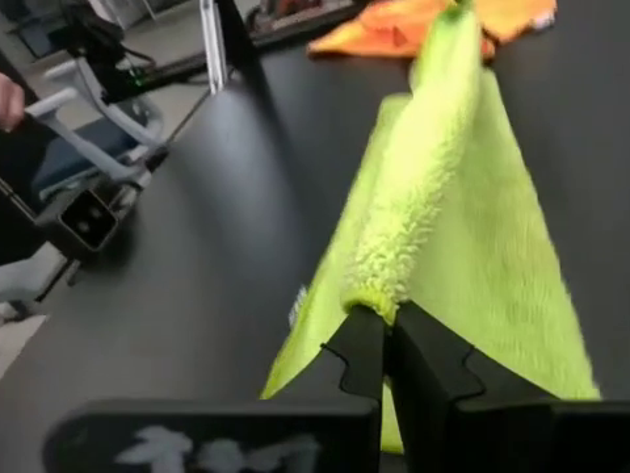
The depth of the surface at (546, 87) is 0.312 meters.
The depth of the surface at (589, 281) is 0.182 meters.
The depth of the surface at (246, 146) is 0.425 meters.
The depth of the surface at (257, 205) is 0.333 meters.
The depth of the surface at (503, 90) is 0.332 meters.
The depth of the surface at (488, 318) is 0.177 meters.
